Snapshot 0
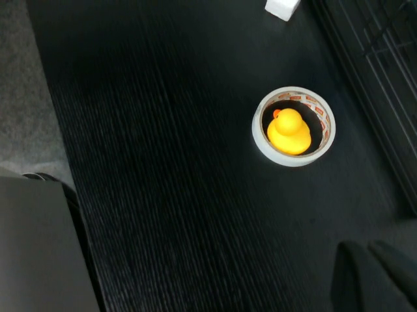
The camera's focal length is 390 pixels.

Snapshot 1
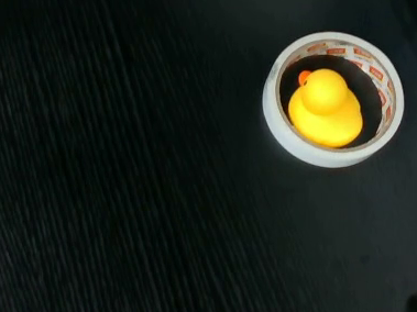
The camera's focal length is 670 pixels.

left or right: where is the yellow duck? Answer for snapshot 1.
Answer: right
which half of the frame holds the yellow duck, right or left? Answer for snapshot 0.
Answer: right
